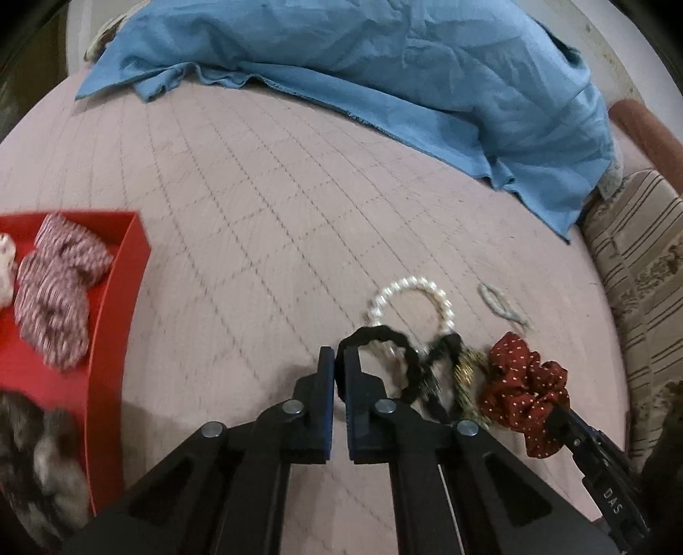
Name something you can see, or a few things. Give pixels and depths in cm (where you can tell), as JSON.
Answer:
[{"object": "red tray", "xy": [127, 264], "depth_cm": 10.5}, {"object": "white pearl bracelet", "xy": [409, 281]}, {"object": "black hair tie", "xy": [383, 332]}, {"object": "blue cloth", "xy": [383, 63], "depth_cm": 25.5}, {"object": "striped cushion", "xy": [639, 277]}, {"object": "striped scrunchie", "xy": [56, 290]}]

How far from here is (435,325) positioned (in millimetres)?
180

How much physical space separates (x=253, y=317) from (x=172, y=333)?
1.91 inches

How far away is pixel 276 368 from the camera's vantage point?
133 millimetres

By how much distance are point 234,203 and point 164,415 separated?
14.7cm

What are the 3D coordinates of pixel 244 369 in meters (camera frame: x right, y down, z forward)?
(-0.050, 0.044, 0.127)

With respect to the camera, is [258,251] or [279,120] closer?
[258,251]

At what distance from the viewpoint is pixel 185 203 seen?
0.161 meters

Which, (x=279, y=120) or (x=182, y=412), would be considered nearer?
(x=182, y=412)

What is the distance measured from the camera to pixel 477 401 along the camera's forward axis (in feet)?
0.497

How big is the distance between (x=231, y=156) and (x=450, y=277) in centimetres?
21.8

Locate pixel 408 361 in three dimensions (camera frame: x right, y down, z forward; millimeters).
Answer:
(43, 47, 154)

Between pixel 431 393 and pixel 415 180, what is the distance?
21.4 cm

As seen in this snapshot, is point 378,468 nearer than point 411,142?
Yes

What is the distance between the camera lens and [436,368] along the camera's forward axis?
165mm

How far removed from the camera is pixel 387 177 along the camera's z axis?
0.244 m

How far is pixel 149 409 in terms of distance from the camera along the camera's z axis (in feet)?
0.322

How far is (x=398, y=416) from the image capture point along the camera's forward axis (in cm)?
7.4
